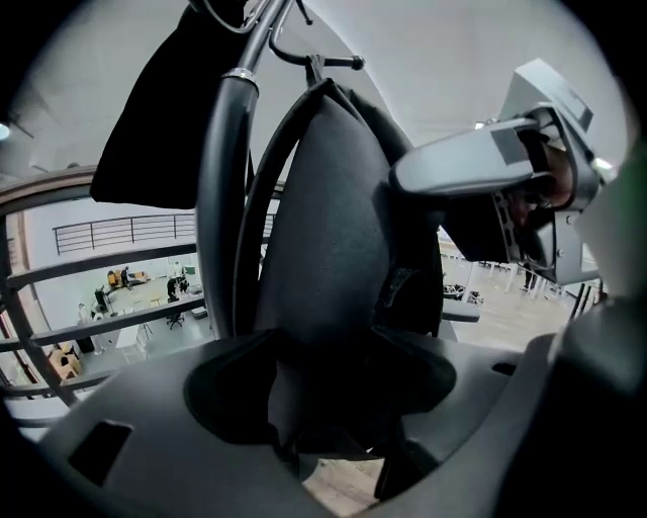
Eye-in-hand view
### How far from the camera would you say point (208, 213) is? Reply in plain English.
Point (208, 213) sits about 10.4 cm away.

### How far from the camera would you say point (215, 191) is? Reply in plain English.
Point (215, 191) sits about 10.1 cm away.

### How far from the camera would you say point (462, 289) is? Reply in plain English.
Point (462, 289) sits about 166.3 cm away.

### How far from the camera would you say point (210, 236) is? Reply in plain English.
Point (210, 236) sits about 10.8 cm away.

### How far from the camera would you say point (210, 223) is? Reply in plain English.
Point (210, 223) sits about 10.6 cm away.

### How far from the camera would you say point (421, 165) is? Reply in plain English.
Point (421, 165) sits about 5.7 cm away.

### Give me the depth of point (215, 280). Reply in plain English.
The depth is 11.7 cm.

